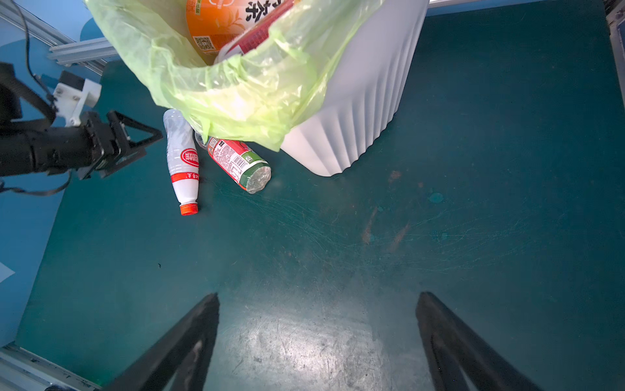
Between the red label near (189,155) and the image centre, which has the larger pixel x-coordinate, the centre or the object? the centre
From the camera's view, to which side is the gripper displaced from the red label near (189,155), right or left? right
